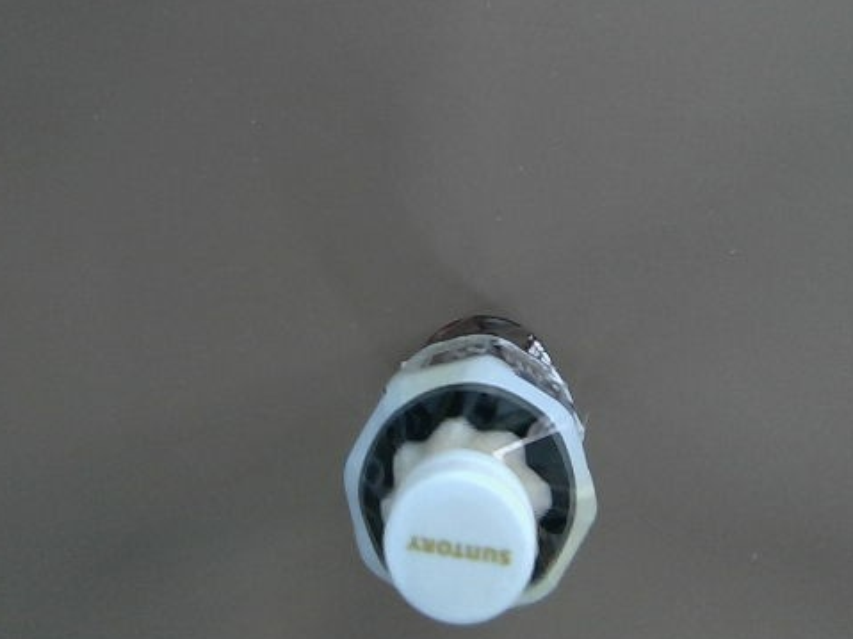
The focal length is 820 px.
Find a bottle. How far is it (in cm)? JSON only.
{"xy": [472, 497], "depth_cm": 16.4}
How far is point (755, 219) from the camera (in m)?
0.364
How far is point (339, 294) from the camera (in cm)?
37.9
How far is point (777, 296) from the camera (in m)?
0.361
